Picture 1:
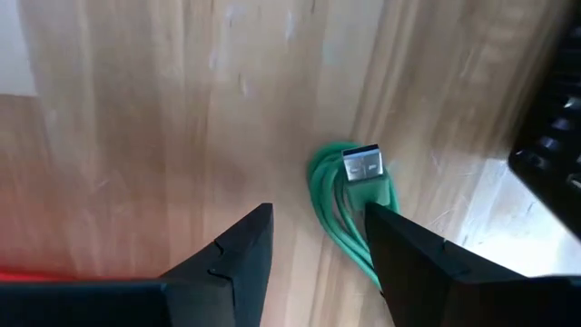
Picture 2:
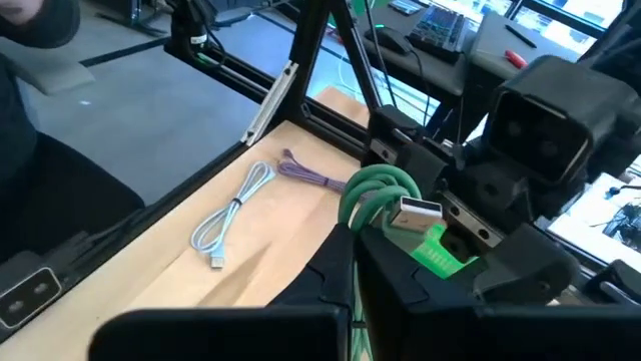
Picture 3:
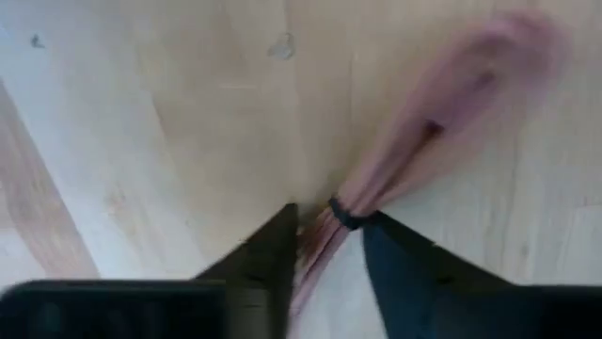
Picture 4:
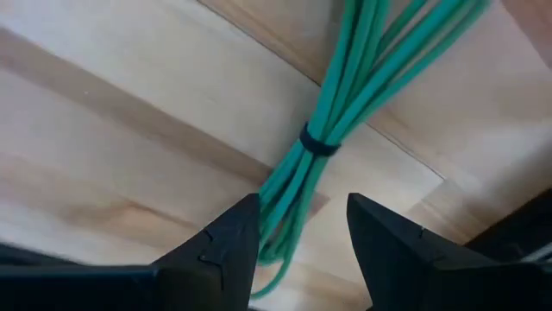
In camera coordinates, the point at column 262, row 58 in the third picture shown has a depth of 8.2 centimeters.
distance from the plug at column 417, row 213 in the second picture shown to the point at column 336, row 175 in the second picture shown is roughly 43.5 centimeters
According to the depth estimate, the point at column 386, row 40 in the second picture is 80.9 centimeters from the camera.
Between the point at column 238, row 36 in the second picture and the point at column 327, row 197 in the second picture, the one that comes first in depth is the point at column 327, row 197 in the second picture.
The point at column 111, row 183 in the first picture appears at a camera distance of 10.9 centimeters.
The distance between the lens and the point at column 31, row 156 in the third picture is 9.6 centimeters.
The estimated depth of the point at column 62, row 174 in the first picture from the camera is 10.5 centimeters.
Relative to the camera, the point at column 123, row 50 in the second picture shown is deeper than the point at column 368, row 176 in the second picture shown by 186.5 centimeters.
